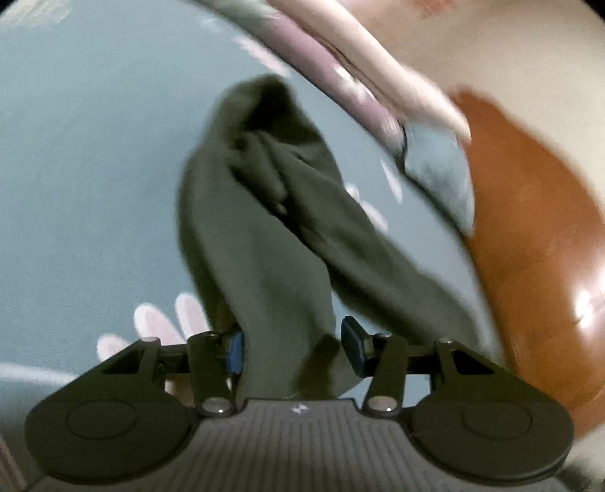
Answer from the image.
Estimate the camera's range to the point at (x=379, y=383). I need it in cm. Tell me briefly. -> 7.0 centimetres, roughly.
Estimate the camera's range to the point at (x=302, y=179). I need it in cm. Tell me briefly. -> 20.1 centimetres, roughly.
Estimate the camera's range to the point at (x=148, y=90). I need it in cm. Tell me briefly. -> 19.9 centimetres, roughly.
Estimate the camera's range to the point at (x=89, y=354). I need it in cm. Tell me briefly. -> 9.2 centimetres, roughly.
